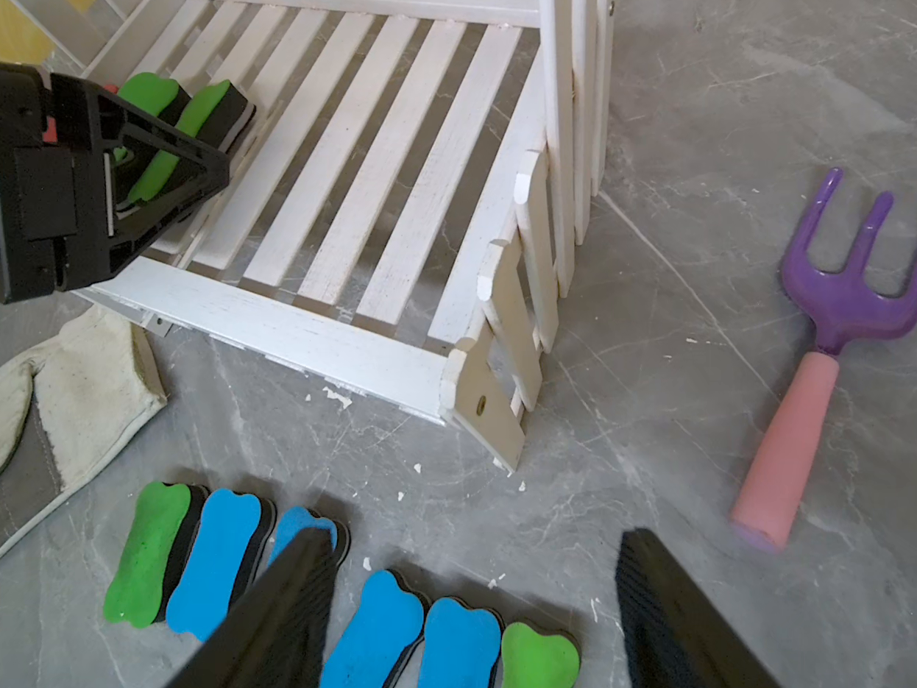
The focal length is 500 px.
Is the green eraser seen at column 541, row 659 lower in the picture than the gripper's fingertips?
Yes.
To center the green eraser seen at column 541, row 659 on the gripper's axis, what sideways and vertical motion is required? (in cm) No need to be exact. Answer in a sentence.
Move the gripper 4 cm right and 17 cm down.
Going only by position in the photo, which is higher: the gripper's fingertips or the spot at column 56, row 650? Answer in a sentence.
The gripper's fingertips are higher in the photo.
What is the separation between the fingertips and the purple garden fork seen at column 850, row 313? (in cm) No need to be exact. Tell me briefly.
30 cm, roughly.
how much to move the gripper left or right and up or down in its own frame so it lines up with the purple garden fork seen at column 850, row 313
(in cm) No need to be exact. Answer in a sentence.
The sideways and vertical offset from the gripper's axis to the purple garden fork seen at column 850, row 313 is 22 cm right and 6 cm down.
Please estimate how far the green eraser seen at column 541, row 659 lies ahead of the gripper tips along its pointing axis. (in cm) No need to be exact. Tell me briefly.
Approx. 7 cm.
